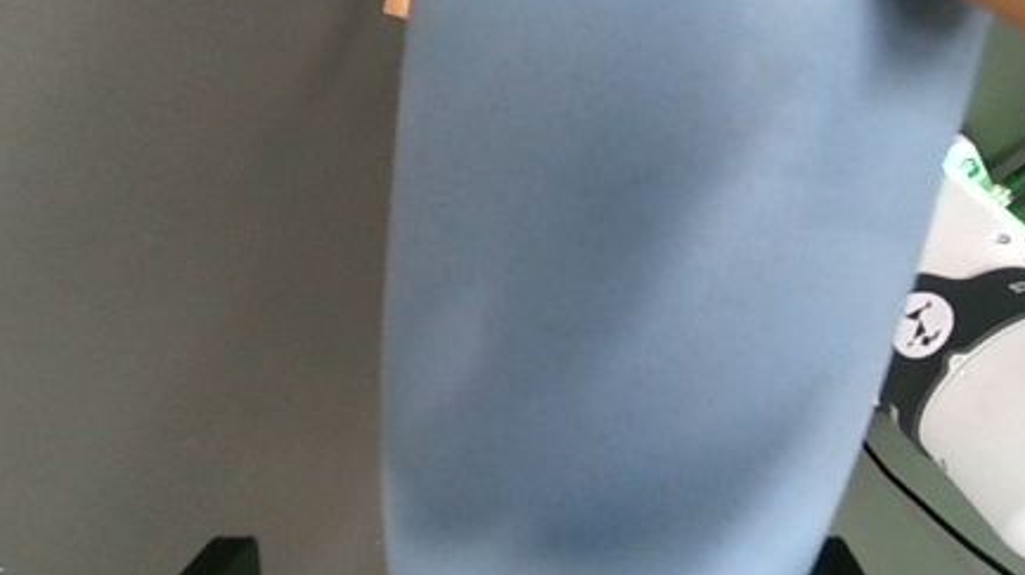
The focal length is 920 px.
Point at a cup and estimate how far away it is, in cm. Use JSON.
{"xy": [637, 360], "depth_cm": 10.0}
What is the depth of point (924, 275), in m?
0.52
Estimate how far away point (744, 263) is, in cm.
9.8
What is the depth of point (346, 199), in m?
0.46
